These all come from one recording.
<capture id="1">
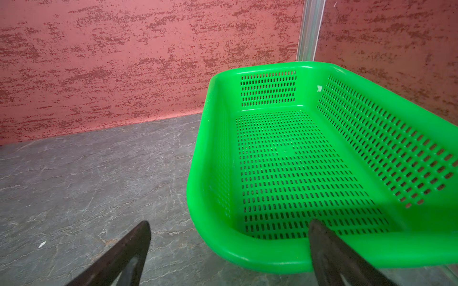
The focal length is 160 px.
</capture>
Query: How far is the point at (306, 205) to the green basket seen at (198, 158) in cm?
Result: About 15.4 centimetres, straight-line.
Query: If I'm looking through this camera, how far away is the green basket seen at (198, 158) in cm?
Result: Roughly 15.9 centimetres.
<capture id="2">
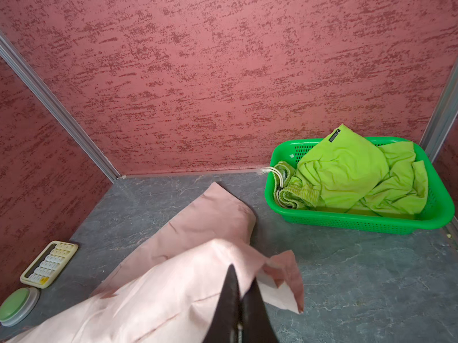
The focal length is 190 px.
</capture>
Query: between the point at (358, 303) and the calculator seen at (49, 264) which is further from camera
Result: Looks like the calculator seen at (49, 264).
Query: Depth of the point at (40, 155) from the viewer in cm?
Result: The camera is 70.3 centimetres from the point at (40, 155).
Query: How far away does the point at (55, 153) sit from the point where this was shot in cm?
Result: The camera is 74.4 centimetres from the point at (55, 153).
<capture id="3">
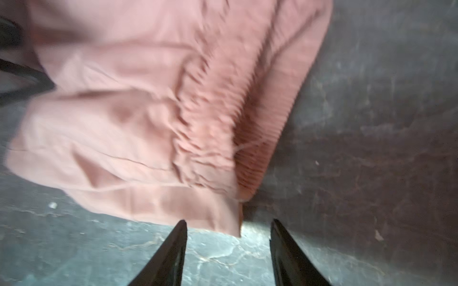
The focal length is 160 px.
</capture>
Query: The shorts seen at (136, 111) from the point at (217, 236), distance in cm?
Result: Close to 11.7 centimetres.
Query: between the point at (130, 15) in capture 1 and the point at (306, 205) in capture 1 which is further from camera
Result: The point at (130, 15) in capture 1, it's more distant.
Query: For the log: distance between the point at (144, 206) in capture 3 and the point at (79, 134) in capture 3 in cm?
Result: approx 6.9 centimetres
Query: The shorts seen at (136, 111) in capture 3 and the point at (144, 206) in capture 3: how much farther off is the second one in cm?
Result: My estimate is 2.9 centimetres.
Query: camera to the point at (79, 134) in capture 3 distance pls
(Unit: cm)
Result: Depth: 11.4 centimetres.
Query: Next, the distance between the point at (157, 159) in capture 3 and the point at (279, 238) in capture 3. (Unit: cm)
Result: Roughly 7.8 centimetres in a straight line.
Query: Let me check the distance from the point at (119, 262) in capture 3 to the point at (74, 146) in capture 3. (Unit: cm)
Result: Roughly 12.2 centimetres.
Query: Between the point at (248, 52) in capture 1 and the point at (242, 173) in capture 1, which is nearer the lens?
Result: Should be the point at (242, 173) in capture 1.
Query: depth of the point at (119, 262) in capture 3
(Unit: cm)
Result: About 16.6 centimetres.
